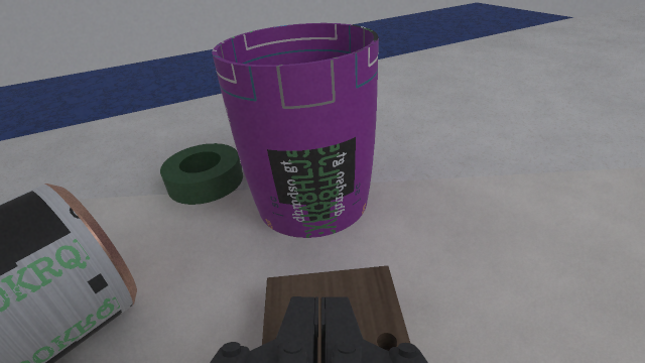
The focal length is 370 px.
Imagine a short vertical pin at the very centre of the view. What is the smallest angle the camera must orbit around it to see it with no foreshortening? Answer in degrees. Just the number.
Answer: 34
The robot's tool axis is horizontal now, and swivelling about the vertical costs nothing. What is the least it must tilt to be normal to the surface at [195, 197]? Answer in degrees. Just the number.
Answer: 0
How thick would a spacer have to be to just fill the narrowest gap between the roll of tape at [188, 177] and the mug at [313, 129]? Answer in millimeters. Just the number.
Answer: 22
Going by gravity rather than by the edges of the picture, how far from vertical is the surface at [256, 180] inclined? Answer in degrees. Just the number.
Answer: 5
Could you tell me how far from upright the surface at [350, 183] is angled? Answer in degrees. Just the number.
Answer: 4
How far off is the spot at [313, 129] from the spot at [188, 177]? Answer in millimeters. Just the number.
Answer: 128
